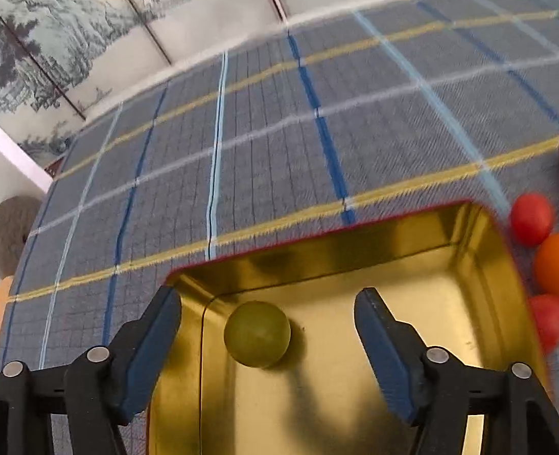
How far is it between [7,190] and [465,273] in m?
1.823

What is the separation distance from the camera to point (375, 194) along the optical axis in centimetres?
20.9

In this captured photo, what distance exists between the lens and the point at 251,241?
0.223 metres

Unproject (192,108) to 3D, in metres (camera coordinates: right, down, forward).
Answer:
(-0.108, -0.148, 0.363)

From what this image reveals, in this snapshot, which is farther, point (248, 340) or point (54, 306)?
point (54, 306)

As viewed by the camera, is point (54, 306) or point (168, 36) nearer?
point (54, 306)

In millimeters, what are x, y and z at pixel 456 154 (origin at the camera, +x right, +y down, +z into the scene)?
(131, -51, 200)

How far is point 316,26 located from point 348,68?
5.76 inches

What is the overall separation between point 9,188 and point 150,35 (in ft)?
3.651

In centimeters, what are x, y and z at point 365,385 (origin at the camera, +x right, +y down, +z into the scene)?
(4.6, 8.4, 14.8)

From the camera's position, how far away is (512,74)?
218mm

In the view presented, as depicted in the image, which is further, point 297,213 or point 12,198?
point 12,198

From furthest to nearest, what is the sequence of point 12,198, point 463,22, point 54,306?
point 12,198 → point 463,22 → point 54,306

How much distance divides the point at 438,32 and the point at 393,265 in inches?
11.99

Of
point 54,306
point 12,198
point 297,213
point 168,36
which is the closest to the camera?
point 297,213

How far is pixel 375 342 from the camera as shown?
9.3 cm

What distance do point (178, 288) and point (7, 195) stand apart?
5.497 feet

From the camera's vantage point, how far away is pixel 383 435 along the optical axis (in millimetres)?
130

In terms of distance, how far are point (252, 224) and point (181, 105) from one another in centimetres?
24.3

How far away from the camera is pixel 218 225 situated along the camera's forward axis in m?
0.242

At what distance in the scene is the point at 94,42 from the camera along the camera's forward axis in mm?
849

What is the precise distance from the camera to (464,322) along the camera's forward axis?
0.145m

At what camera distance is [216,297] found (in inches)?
7.72
